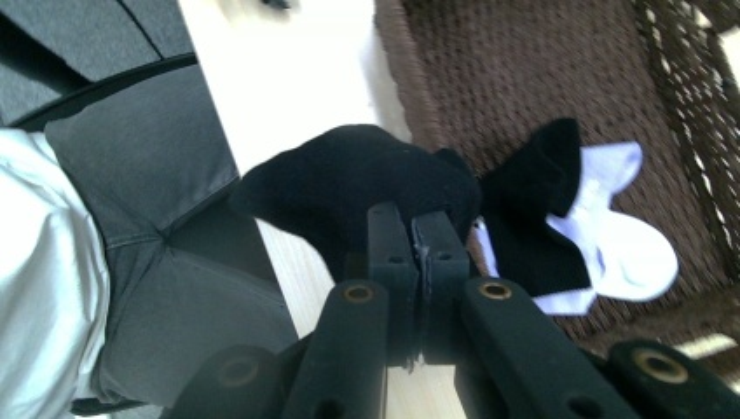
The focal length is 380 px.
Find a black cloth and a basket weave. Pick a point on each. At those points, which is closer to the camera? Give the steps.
Black cloth: at (531, 187), depth ~ 33.1 cm
Basket weave: at (507, 65), depth ~ 37.5 cm
Depths: 33.1 < 37.5
Closer: black cloth
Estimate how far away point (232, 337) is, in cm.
45.8
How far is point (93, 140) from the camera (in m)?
0.482
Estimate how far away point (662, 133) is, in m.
0.369
